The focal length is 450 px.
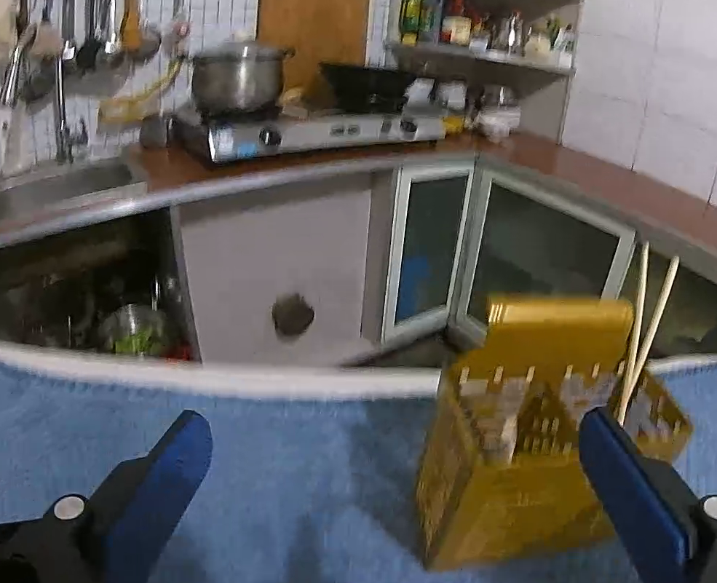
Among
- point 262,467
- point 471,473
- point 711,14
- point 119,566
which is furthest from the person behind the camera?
point 711,14

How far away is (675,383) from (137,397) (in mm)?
576

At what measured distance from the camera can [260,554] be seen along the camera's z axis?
26.2 centimetres

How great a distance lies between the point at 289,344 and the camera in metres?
1.317

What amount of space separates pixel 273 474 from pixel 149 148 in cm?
113.3

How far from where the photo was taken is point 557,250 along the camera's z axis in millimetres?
1183

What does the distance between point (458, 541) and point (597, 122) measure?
66.80 inches

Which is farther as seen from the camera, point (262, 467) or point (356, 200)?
point (356, 200)

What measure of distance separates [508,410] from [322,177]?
0.844 m

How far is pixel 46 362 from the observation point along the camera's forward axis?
390 millimetres

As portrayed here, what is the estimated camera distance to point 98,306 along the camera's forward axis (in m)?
1.104

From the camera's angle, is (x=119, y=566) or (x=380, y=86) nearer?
(x=119, y=566)

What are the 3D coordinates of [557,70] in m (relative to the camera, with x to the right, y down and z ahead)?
(0.743, -0.845, 1.444)

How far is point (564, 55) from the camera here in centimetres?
142.1

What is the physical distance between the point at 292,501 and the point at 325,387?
0.407 feet

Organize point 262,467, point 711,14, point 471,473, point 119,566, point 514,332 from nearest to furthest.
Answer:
point 119,566 → point 471,473 → point 514,332 → point 262,467 → point 711,14

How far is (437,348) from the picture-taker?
5.332ft

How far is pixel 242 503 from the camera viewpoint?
11.66 inches

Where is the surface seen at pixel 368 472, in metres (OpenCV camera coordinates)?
(0.006, 0.141, 0.330)

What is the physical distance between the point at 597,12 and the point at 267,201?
1422 millimetres

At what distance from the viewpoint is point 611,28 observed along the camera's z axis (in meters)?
1.269

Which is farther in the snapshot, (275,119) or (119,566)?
(275,119)

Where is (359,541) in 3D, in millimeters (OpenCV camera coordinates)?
(-2, 173, 277)
